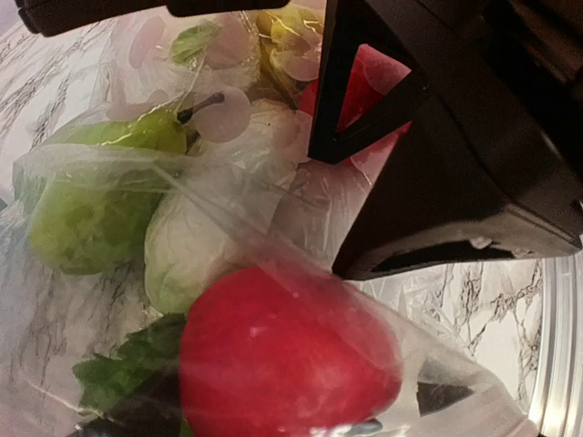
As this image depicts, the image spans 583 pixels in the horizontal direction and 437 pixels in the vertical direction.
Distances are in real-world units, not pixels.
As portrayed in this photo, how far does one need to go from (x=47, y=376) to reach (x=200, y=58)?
180 mm

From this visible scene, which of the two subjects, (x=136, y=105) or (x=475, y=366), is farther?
(x=475, y=366)

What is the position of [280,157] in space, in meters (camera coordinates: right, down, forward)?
(-0.007, -0.029, 0.129)

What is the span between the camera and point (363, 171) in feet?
0.589

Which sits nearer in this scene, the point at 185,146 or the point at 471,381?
the point at 185,146

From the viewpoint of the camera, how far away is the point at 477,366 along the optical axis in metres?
0.142

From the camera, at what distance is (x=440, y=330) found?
15.0 centimetres

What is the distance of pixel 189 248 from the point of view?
0.358ft

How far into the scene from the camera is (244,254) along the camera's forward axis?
11.3 cm

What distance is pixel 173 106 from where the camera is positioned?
0.351 ft

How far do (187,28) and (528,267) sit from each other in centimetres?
24.8

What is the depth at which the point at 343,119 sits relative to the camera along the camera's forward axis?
133mm

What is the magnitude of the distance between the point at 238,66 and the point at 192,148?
0.042 metres

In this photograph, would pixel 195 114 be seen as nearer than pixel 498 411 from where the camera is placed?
Yes

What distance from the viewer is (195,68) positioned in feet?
0.367

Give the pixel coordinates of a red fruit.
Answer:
(283, 356)

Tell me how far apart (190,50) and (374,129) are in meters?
0.085

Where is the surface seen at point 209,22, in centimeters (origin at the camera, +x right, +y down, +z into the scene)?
(-3.7, -8.7, 11.0)
